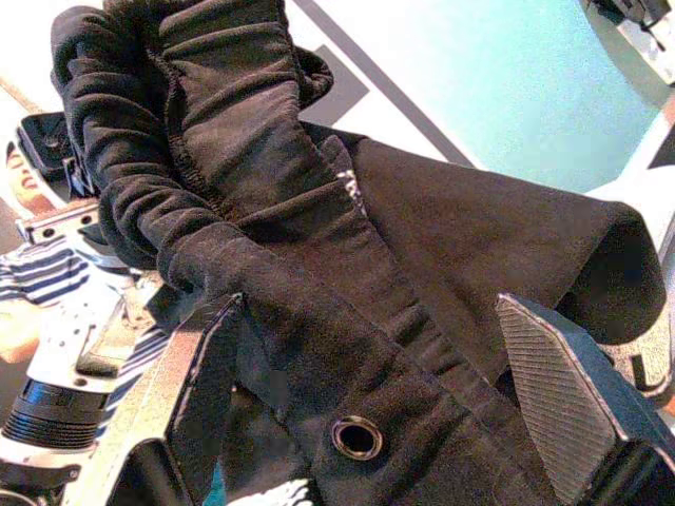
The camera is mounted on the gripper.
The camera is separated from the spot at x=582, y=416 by 7.4 cm.
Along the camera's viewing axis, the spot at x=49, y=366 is 24.8 cm out.
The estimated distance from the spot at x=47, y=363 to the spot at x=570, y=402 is 27.6 cm.
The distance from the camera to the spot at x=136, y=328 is 23.8 cm.
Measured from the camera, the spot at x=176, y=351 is 8.2 cm away.
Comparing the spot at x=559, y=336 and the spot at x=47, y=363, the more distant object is the spot at x=47, y=363.
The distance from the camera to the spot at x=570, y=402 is 7.9 cm.
